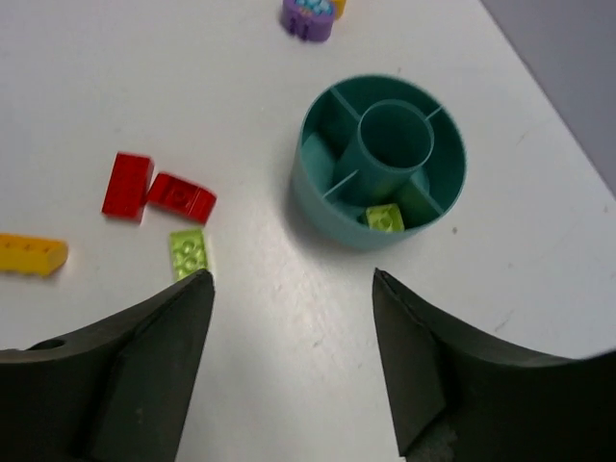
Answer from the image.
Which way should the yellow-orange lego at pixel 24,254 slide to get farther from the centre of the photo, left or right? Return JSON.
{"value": "left"}

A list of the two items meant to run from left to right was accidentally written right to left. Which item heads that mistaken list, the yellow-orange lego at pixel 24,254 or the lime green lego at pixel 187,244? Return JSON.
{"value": "the lime green lego"}

